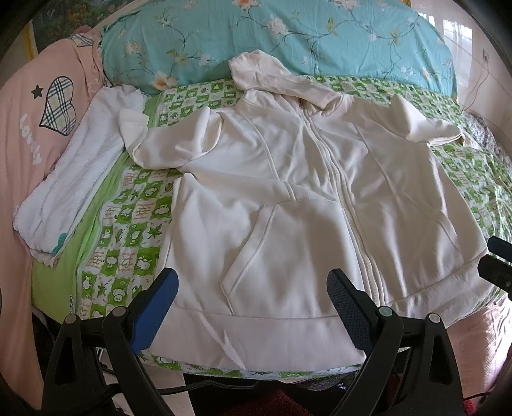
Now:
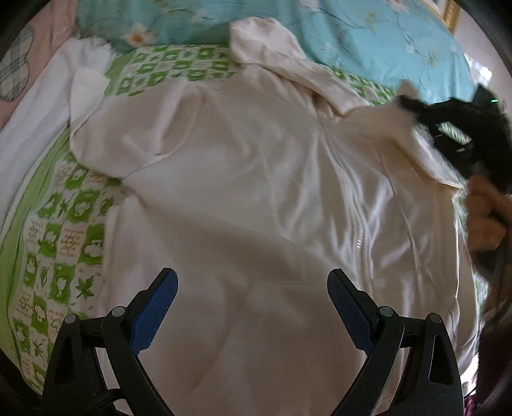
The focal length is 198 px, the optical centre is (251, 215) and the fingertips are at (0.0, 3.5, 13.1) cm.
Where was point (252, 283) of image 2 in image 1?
[262, 206]
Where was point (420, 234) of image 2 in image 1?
[393, 171]
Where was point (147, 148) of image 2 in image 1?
[192, 150]
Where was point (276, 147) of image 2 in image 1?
[274, 138]
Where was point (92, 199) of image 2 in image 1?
[158, 185]
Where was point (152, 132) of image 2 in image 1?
[194, 141]
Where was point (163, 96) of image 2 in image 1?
[195, 122]
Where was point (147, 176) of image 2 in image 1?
[196, 163]
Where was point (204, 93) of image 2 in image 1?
[223, 116]
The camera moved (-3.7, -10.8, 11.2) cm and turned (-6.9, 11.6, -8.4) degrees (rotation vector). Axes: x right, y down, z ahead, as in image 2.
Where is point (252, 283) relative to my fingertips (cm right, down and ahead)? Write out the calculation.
Match in image 1: (262, 206)
Lens distortion: small
Without the rotation = (262, 206) rotated by (6.9, -11.6, 8.4) degrees = (225, 180)
Parallax in y = 180 - 283 = -103 px
Pixels from centre = 180 - 215 = -35 px
Depth = (focal length · move down - pixels from centre · move ahead) / parallax = (198 · (-10.8) - (-35) · 11.2) / (-103) = (-2138.4 - (-392)) / (-103) = -1746.4 / (-103) = 17.0 cm
Right of the camera ≈ 0.0 cm
Down from the camera ≈ 6.1 cm
From the fingertips = (right, down, depth) - fingertips = (0.0, 6.1, 17.0) - (0.0, 3.5, 13.1) = (0.0, 2.6, 3.9) cm
If I closed now, would that point be between the fingertips? no
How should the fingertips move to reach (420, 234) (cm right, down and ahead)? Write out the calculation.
Match in image 1: (393, 171)
Lens distortion: too large to triangulate
Depth ≈ 21.3 cm
Right of the camera ≈ 25.1 cm
Down from the camera ≈ 2.9 cm
From the fingertips = (right, down, depth) - fingertips = (25.1, 2.9, 21.3) - (0.0, 3.5, 13.1) = (25.1, -0.6, 8.2) cm
If I closed now, would that point be between the fingertips? no
